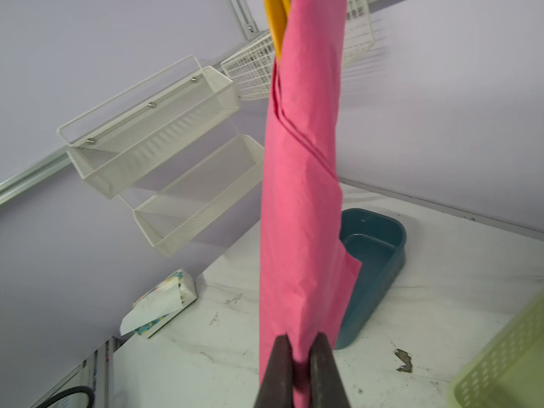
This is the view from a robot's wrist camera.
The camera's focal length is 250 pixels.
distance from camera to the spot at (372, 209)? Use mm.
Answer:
576 millimetres
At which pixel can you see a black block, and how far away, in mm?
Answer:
black block not found
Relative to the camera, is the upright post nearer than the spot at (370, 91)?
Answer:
no upright post visible
